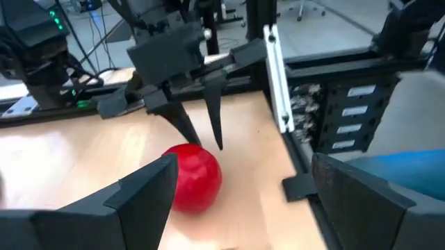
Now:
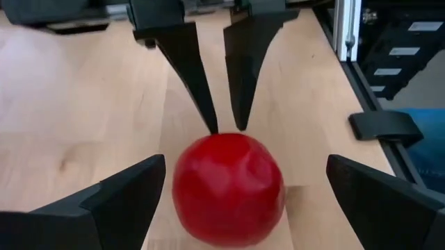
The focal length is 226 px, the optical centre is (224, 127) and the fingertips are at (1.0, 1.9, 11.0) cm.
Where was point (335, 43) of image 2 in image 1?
[276, 118]
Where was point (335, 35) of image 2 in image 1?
[274, 112]
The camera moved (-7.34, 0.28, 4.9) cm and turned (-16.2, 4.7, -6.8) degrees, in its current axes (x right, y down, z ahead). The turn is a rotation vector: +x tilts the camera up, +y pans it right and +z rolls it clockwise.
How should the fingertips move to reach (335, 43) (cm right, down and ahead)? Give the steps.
Match in image 1: (276, 118)
Lens distortion: small
With the camera's turn undone = (276, 118) rotated by (16.2, -4.7, 6.8) degrees = (263, 58)
Shift in x = 263 - 335 = -72 px
Pixels from centre = 263 - 224 = 39 px
Depth = (focal length · move right - pixels from centre · move ahead) / shift = (226 · (-7.34) - 39 · 4.9) / (-72) = (-1658.84 - 191.1) / (-72) = -1849.94 / (-72) = 25.7 cm
Right of the camera ≈ 12.8 cm
Down from the camera ≈ -9.6 cm
From the fingertips = (right, down, depth) - fingertips = (12.8, -9.6, 25.7) - (1.0, 1.9, 11.0) = (11.8, -11.5, 14.7) cm
Is that point where the fingertips would close? no
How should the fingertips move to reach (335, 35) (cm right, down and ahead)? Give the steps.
Match in image 1: (274, 112)
Lens distortion: small
With the camera's turn undone = (274, 112) rotated by (16.2, -4.7, 6.8) degrees = (262, 51)
Shift in x = 262 - 335 = -73 px
Pixels from centre = 262 - 224 = 38 px
Depth = (focal length · move right - pixels from centre · move ahead) / shift = (226 · (-7.34) - 38 · 4.9) / (-73) = (-1658.84 - 186.2) / (-73) = -1845.04 / (-73) = 25.3 cm
Right of the camera ≈ 12.6 cm
Down from the camera ≈ -10.4 cm
From the fingertips = (right, down, depth) - fingertips = (12.6, -10.4, 25.3) - (1.0, 1.9, 11.0) = (11.6, -12.3, 14.3) cm
Is that point where the fingertips would close? no
